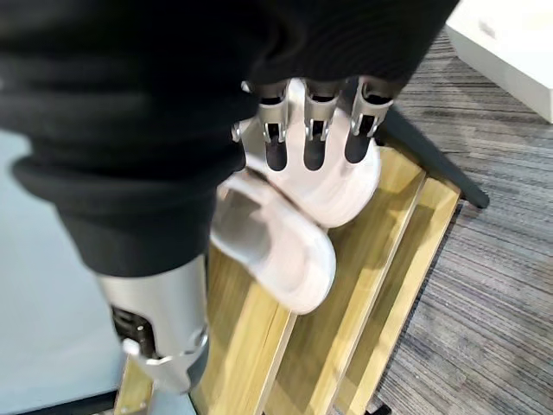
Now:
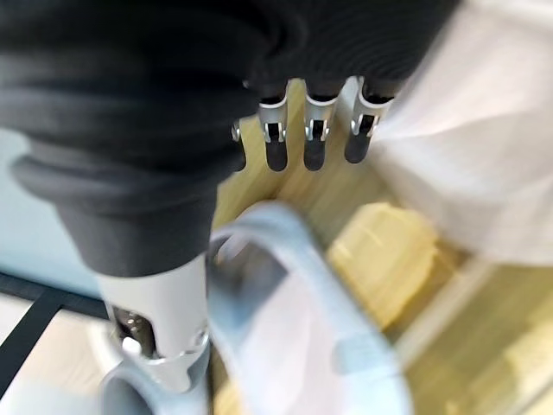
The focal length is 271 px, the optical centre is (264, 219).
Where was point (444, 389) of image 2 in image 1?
[314, 365]
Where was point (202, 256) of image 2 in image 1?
on the gripper
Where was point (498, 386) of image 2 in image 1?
[335, 357]
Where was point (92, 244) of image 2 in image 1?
on the gripper
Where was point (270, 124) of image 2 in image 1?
on the gripper
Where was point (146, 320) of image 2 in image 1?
on the gripper
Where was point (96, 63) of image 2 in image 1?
on the gripper
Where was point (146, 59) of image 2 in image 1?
on the gripper
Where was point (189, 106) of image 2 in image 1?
on the gripper
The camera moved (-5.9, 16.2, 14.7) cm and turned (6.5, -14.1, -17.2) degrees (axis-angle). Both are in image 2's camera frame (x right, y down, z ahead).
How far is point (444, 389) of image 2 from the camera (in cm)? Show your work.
Match in image 1: (314, 365)
Lens distortion: small
Without the rotation = (314, 365) rotated by (-6.5, 14.1, 17.2) degrees = (335, 438)
Disparity in x = 335 - 444 = -109 px
Pixels from centre = 335 - 264 = 71 px
Depth = (focal length * move right - pixels from centre * move ahead) / disparity = (271 * (-5.9) - 71 * 14.7) / (-109) = (-1598.9 - 1043.7) / (-109) = -2642.6 / (-109) = 24.2 cm
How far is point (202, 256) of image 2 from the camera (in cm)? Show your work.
Match in image 1: it moves with the camera, so can't triangulate
Estimated depth: about 6.8 cm
